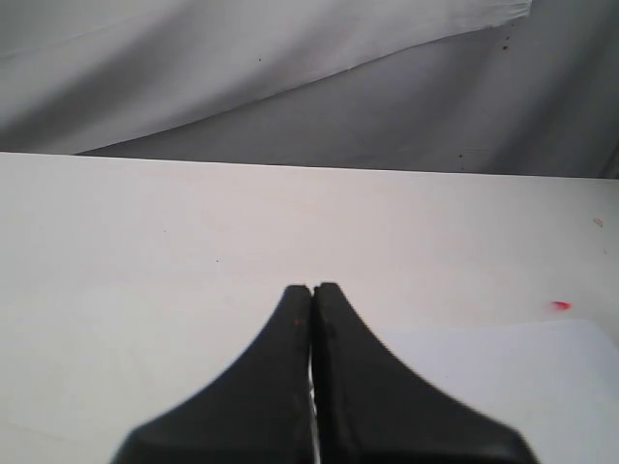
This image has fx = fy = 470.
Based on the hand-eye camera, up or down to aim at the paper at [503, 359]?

Down

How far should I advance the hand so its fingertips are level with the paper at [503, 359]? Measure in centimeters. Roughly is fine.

27 centimeters

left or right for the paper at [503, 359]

Right

